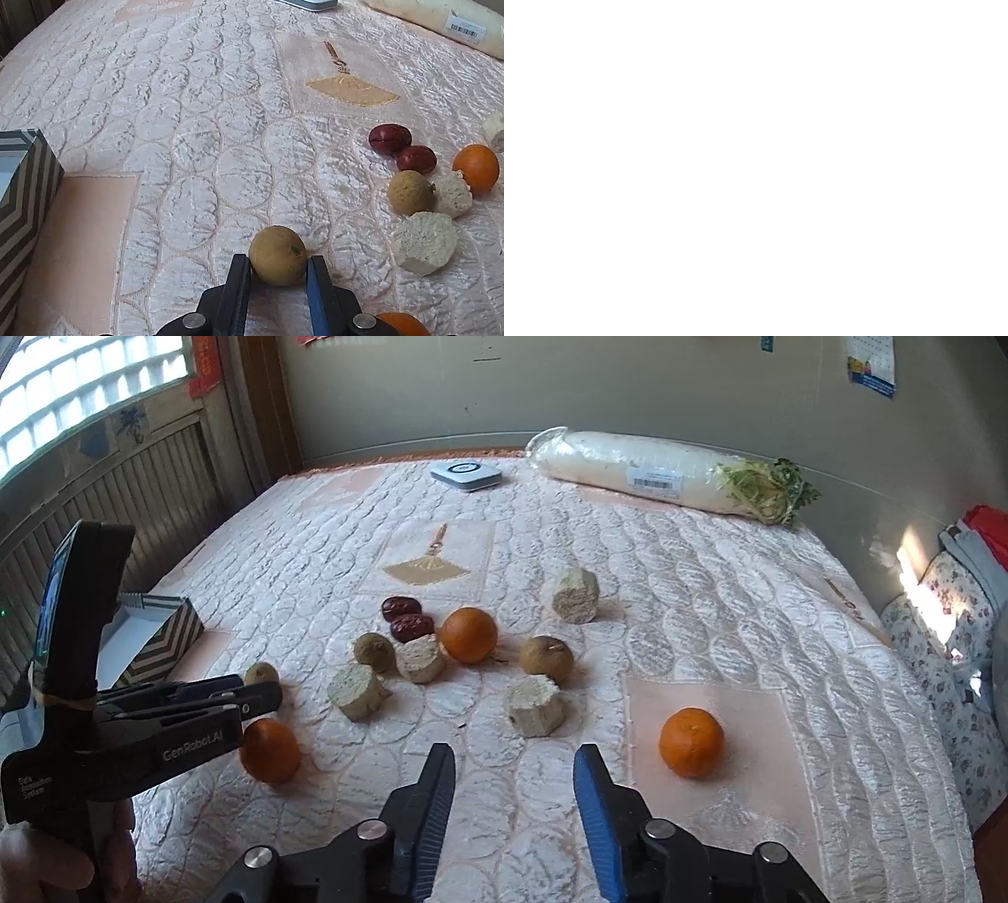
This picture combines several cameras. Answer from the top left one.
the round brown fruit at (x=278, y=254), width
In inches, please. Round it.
It measures about 1 in.
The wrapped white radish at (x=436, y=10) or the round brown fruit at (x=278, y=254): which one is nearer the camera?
The round brown fruit is nearer the lens.
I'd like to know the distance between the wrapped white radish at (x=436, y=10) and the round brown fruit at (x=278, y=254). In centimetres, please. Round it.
Roughly 39 cm in a straight line.
